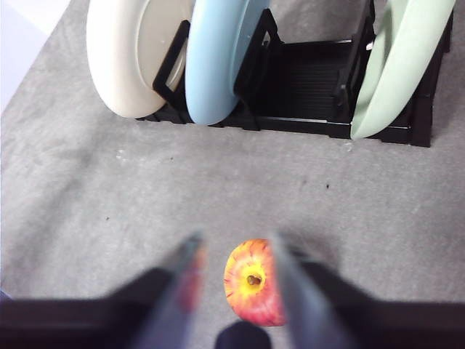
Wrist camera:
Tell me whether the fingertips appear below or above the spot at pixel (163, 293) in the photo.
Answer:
above
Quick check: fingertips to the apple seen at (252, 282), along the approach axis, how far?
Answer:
9.5 centimeters
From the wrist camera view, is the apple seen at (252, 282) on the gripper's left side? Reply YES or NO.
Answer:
NO
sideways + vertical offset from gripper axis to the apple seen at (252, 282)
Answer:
right: 1.2 centimeters, then down: 10.1 centimeters
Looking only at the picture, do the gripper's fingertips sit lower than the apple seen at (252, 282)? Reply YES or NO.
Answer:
NO
